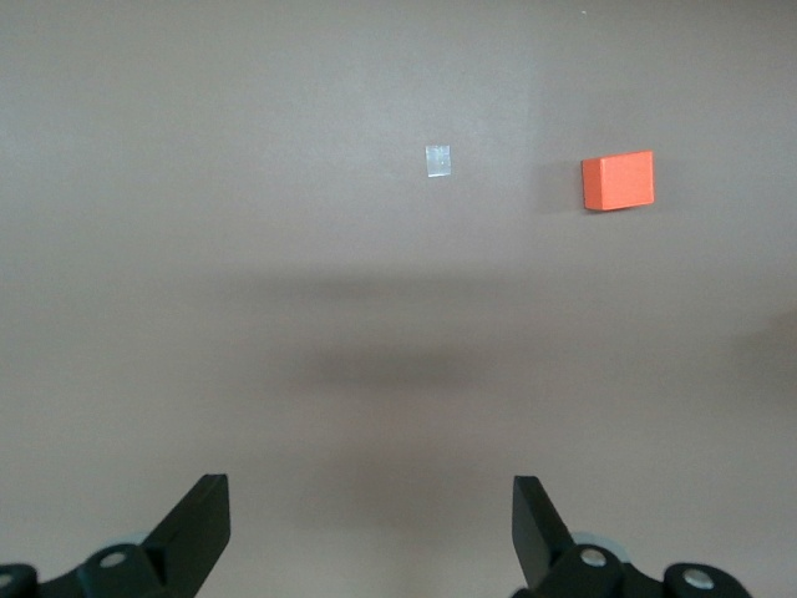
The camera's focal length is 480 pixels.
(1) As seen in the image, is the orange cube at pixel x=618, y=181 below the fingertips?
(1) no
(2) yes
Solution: (1)
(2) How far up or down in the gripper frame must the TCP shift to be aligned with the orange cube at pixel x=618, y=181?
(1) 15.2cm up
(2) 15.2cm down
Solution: (1)
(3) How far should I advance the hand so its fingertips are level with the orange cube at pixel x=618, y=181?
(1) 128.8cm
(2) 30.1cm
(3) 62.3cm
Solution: (2)
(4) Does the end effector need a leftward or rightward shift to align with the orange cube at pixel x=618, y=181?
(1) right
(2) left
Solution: (1)
